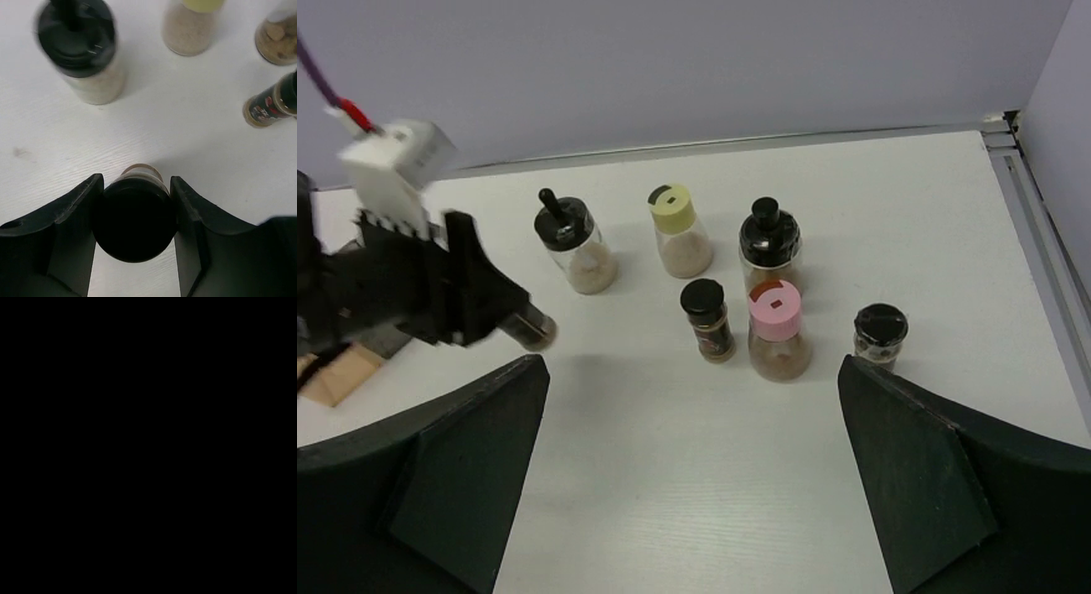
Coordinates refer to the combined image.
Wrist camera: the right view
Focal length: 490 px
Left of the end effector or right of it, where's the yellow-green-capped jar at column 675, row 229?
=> Left
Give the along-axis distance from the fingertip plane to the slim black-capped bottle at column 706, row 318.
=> 0.194 m
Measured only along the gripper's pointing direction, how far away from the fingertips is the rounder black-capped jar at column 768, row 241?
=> 0.258 m
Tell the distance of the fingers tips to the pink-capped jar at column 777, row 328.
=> 0.282 m
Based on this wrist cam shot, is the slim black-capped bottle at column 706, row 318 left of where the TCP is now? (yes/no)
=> No
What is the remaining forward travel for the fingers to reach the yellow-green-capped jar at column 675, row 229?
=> 0.316 m
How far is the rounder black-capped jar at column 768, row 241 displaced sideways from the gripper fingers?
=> Right by 0.072 m
